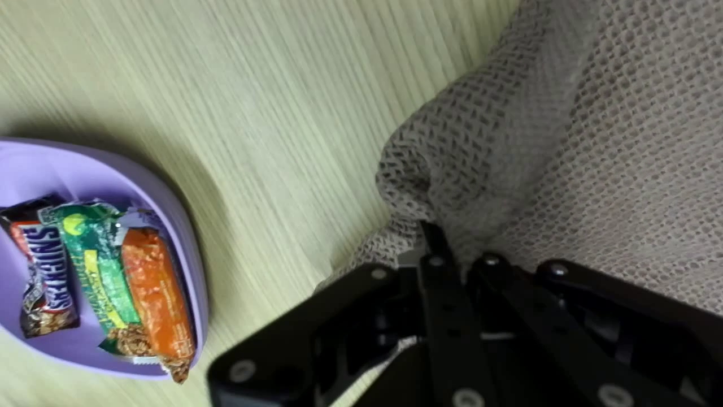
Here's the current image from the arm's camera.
> Suppose the photo fades out column by column, beginning on the left. Is the purple tray @ (46, 167) gone before the middle of the picture?
Yes
> Could the gripper sweep through the whole left half of the photo and hit the part of the purple tray @ (46, 167)?
Yes
> Mirror this picture across its vertical midline: is the orange-wrapped snack now right or left of centre?
Right
